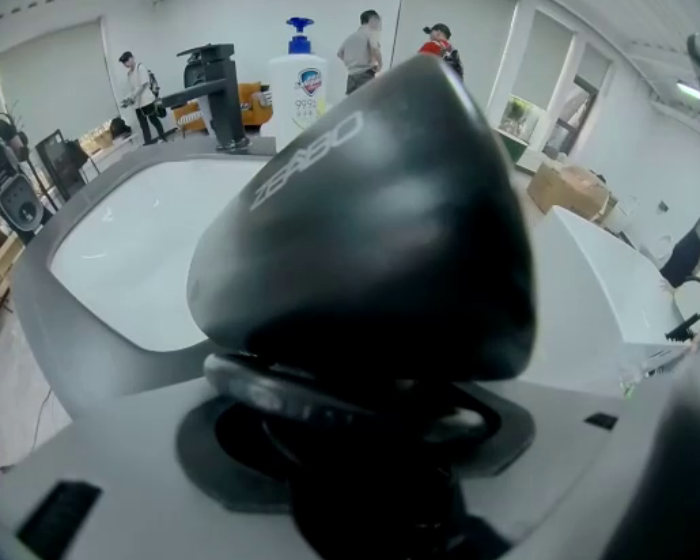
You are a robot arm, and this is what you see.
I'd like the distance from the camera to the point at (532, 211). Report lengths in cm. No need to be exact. 187
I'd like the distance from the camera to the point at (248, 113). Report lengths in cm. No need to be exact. 212
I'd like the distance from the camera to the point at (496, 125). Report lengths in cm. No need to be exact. 222
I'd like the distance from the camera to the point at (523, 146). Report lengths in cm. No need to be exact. 200
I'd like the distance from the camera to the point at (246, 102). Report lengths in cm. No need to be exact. 214
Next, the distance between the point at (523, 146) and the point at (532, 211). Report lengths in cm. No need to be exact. 113
